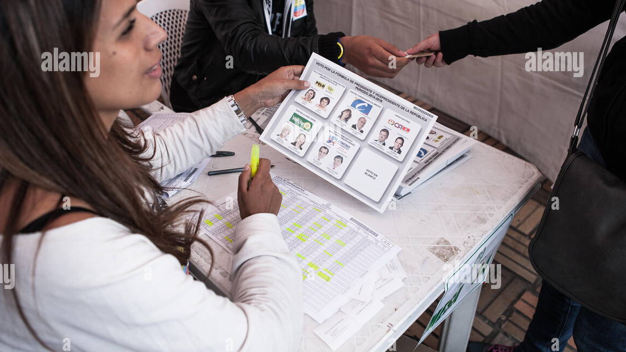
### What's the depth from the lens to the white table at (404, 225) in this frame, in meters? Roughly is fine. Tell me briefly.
Depth: 1.2 meters.

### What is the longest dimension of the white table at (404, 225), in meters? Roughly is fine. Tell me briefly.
I make the white table at (404, 225) about 0.7 meters.

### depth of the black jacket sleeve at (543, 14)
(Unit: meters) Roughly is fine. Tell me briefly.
Looks like 1.5 meters.

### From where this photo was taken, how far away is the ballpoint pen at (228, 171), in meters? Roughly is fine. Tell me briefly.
Looks like 1.4 meters.

